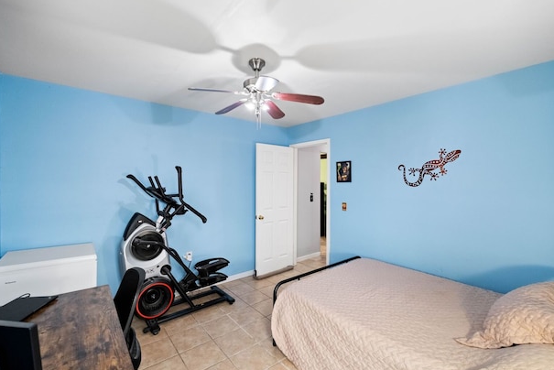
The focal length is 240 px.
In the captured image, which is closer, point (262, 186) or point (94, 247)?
point (94, 247)

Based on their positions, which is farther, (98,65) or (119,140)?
(119,140)

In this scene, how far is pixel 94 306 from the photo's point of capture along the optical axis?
1399 mm

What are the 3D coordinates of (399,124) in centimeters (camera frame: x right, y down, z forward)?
(148, -73, 295)

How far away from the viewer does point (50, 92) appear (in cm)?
243

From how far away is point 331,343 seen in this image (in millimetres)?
1787

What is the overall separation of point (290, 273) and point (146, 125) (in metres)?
3.10

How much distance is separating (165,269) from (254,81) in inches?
87.8

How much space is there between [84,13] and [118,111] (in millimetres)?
1513

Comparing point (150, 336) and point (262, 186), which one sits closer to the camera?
point (150, 336)

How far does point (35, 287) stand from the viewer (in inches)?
77.1

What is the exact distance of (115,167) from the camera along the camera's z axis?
2770 mm

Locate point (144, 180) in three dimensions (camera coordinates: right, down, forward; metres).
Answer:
(-1.62, -0.05, 2.95)

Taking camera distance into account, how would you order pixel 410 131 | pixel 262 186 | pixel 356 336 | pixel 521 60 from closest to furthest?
pixel 356 336 < pixel 521 60 < pixel 410 131 < pixel 262 186

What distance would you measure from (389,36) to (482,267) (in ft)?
7.57

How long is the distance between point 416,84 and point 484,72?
0.54 meters

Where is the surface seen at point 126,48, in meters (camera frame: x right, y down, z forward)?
(-1.12, -1.02, 1.81)

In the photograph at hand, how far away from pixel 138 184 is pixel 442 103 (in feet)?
11.2

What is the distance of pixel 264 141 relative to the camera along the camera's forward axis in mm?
4093

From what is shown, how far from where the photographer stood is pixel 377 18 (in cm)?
149

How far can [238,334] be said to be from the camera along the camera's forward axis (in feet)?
8.02

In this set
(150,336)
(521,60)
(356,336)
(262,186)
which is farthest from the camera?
(262,186)

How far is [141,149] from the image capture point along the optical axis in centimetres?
294
